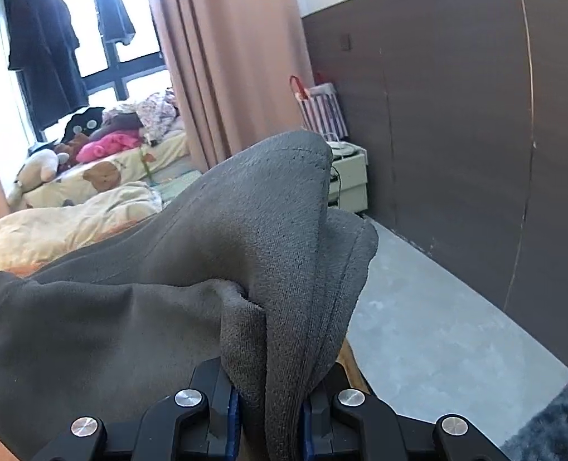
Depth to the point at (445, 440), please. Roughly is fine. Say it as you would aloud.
Six centimetres
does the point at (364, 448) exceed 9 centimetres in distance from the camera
No
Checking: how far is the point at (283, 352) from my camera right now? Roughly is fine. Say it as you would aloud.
Nine centimetres
